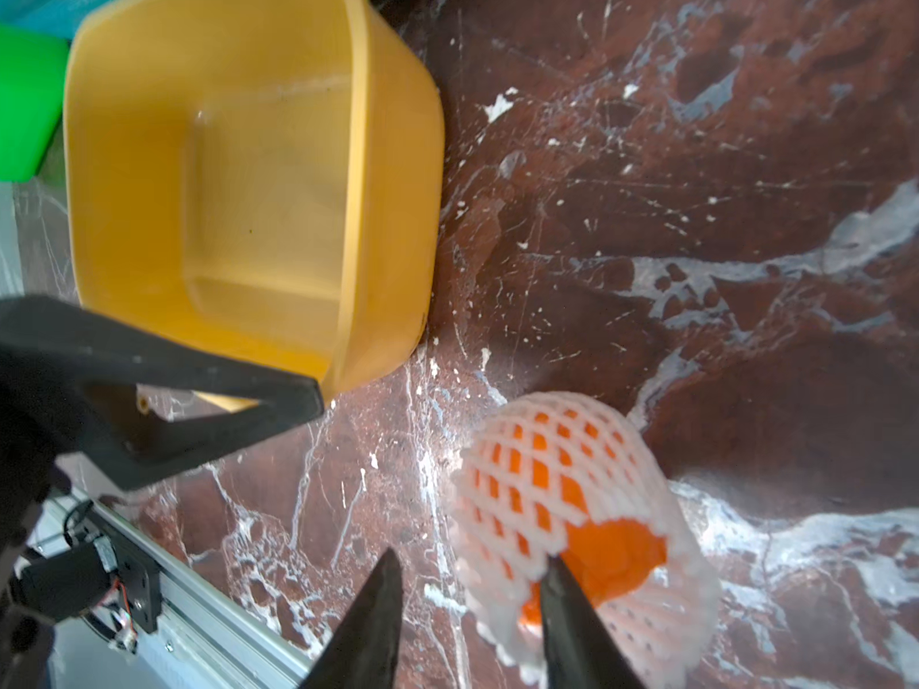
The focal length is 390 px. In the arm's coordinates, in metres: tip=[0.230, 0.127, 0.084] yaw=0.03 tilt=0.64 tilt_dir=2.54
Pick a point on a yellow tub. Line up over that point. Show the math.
Yellow tub: at (255, 123)
Where the gripper would land: (469, 567)
Gap right in the image ≈ -0.192 m
Gap up in the image ≈ 0.161 m
Image right, in the arm's axes = (cos(yaw), sin(yaw)) = (cos(0.03), sin(0.03)) = (1.000, 0.030)
Image up, in the arm's axes = (-sin(yaw), cos(yaw)) = (-0.030, 1.000)
Move = gap right × image right + gap up × image up = -0.192 × (1.000, 0.030) + 0.161 × (-0.030, 1.000) = (-0.197, 0.155) m
New position = tip + move = (0.230, 0.127) + (-0.197, 0.155) = (0.033, 0.282) m
Distance to move = √((-0.197)² + 0.155²) = 0.251 m
Lined up already (within 0.02 m)? 0.251 ≥ 0.02, so no
